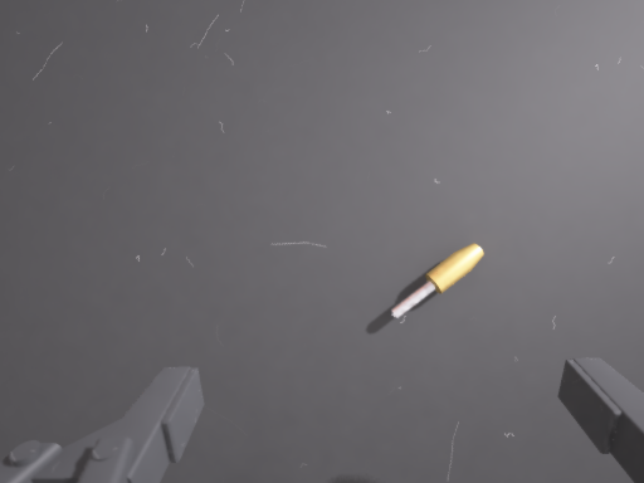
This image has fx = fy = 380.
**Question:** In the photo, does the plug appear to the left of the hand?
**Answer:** no

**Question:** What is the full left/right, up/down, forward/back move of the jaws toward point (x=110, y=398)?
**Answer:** 9 centimetres to the left, 3 centimetres down and 3 centimetres forward

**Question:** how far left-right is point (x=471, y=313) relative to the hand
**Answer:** 4 centimetres to the right

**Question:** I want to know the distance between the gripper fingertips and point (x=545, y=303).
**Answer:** 8 centimetres

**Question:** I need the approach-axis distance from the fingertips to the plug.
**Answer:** 4 centimetres

